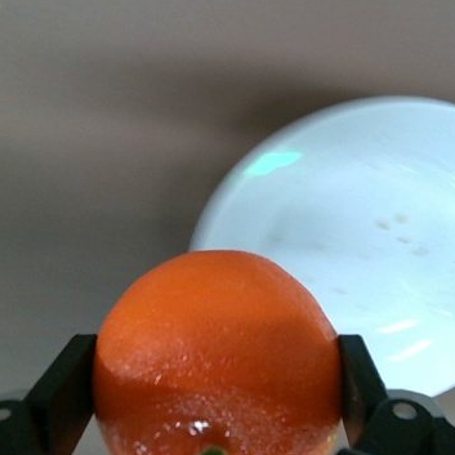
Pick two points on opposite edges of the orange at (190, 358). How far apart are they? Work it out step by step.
Actual span ~ 6.8 cm
Edges: (96, 358), (339, 358)
Span in pixels = 339 - 96 = 243 px
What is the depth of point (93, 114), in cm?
28.2
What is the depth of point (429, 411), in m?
0.109
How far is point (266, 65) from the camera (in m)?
0.283
